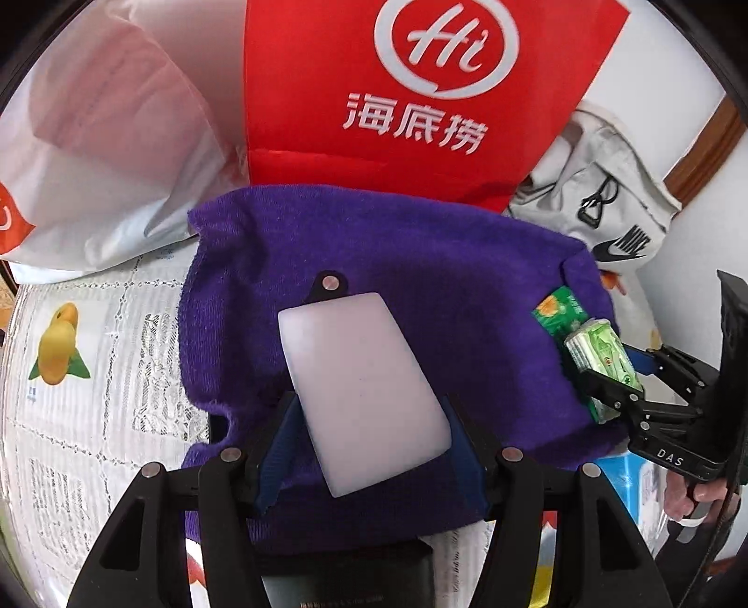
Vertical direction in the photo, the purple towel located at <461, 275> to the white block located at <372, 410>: down.
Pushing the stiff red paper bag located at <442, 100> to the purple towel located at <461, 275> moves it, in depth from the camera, farther
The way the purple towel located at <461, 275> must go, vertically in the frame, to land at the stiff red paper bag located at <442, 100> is up.
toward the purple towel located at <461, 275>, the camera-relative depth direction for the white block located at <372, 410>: farther
